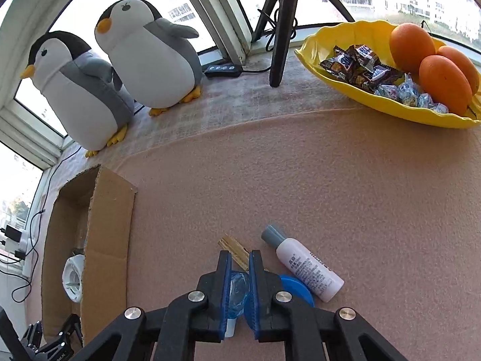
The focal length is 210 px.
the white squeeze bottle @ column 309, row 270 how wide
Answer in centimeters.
I'd put it at 2.0 centimeters.
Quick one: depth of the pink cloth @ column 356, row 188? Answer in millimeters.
It's roughly 154 millimeters from the lens.
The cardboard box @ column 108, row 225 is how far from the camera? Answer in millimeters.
About 192 millimeters.
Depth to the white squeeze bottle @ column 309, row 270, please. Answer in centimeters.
12.8 centimeters or so.
